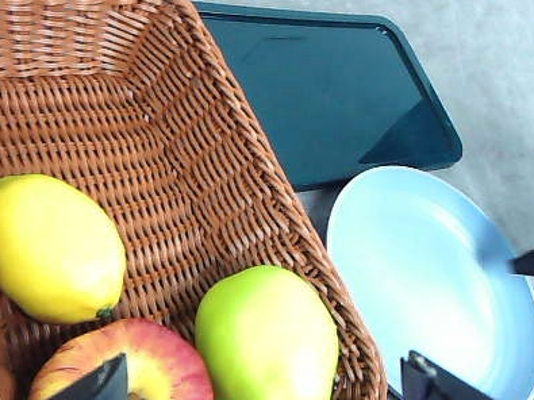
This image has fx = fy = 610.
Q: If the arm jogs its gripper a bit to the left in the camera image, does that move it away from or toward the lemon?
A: toward
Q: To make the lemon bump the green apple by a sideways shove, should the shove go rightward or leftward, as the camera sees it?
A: rightward
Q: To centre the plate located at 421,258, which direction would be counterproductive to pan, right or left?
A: left
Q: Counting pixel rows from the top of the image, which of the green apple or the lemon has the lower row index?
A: the lemon
